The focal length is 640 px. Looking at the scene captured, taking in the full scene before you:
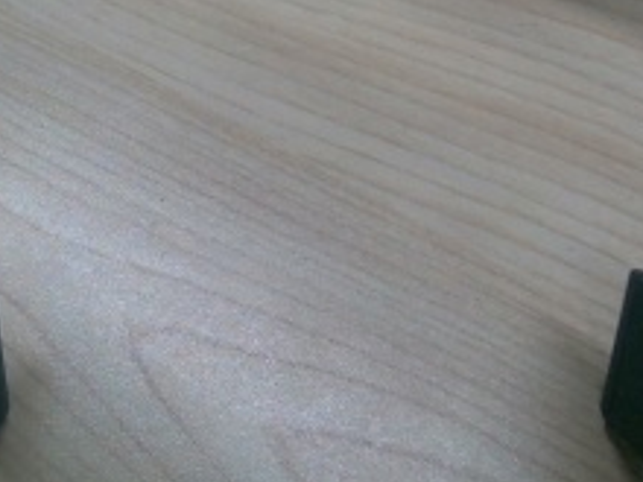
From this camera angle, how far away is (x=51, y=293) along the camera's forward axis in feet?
0.300

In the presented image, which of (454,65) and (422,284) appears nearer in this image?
(422,284)

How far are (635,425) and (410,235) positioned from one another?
0.131 feet

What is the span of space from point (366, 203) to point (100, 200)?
0.043 meters

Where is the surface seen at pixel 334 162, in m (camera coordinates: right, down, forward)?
(0.002, -0.013, 0.107)

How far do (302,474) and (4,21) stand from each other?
0.099 metres

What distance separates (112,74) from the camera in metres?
0.112

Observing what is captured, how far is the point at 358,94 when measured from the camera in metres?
0.115

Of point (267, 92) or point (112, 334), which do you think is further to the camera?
point (267, 92)

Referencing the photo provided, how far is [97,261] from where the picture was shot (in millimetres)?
95

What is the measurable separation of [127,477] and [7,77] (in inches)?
2.94

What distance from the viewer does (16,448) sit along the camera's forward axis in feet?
0.264

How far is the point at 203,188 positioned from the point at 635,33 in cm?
8.8

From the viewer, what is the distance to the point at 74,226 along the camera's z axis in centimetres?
9.7

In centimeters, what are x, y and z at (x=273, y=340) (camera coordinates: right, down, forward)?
(-0.7, 1.4, 9.1)

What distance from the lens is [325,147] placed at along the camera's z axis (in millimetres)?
109

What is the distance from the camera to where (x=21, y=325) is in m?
0.089

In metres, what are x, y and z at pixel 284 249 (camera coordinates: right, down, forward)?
(-0.006, 0.001, 0.099)

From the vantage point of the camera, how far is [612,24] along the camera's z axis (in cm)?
12.9

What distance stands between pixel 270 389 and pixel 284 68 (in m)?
0.059

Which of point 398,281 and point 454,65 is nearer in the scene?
point 398,281
